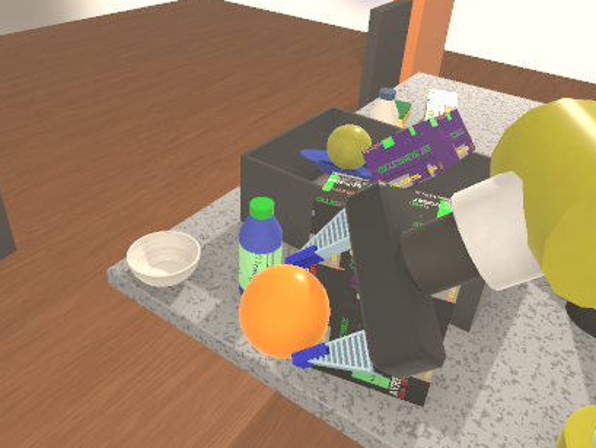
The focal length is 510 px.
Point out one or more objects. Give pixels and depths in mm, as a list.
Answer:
- box [418,151]: 638 mm
- bowl [163,257]: 734 mm
- bottle [258,241]: 626 mm

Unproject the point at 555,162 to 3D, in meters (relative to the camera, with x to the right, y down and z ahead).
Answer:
(0.140, -0.034, 0.278)

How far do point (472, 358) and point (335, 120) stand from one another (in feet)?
1.61

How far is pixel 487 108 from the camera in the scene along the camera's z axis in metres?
1.29

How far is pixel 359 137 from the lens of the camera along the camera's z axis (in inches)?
31.49

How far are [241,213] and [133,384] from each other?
110.6 centimetres

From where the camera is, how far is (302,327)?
37.3 cm

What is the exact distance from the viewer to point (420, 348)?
0.31 meters

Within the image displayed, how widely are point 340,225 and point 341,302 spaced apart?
14.7 centimetres

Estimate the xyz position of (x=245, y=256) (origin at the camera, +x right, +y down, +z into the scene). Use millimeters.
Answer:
(-66, 39, 644)

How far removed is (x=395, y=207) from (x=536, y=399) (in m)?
0.36

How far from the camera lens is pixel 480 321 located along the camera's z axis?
26.85 inches

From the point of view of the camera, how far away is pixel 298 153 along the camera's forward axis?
2.920 feet

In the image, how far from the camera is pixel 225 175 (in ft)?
9.13

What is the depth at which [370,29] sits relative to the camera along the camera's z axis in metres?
2.43
